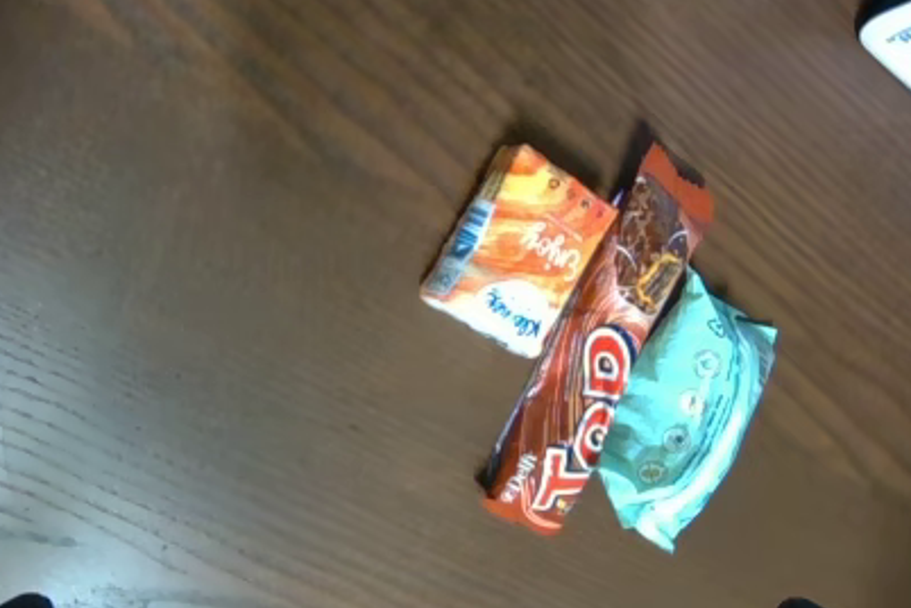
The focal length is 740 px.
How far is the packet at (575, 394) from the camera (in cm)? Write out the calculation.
Real size ≈ 17.4 cm
Opposite edges: (513, 520), (688, 171)
Size in the image = √((688 - 513)² + (520 - 171)²) = 390 px
Depth = focal length · real size / size in the image = 740 · 17.4 / 390 = 33.0 cm
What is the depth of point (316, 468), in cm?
32.3
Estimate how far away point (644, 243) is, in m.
0.313
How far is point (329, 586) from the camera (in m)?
0.339
